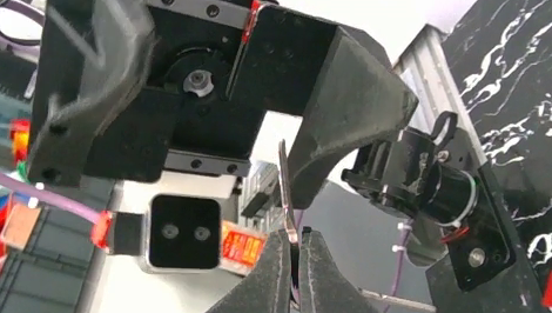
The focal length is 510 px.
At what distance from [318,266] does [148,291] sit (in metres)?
2.505

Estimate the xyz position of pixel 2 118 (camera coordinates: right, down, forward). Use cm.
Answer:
(-155.3, -21.5, 298.6)

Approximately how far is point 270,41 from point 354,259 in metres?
0.543

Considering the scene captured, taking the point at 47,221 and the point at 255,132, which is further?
the point at 47,221

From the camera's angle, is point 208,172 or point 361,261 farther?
point 361,261

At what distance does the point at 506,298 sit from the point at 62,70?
0.428 meters

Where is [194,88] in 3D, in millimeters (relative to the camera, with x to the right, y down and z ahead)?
(-38, -32, 245)

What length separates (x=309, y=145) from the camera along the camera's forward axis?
0.244 m

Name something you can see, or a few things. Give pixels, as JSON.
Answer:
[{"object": "thin metal key", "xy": [285, 194]}]

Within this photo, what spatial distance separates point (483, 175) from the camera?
543mm

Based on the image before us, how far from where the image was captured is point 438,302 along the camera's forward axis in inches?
21.05

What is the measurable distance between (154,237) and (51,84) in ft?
0.331

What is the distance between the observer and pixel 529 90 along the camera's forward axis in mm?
532

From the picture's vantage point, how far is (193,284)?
259.1 cm

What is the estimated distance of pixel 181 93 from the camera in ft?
0.784

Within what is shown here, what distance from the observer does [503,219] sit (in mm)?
500

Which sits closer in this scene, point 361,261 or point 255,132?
point 255,132

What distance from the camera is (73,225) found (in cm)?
248.1
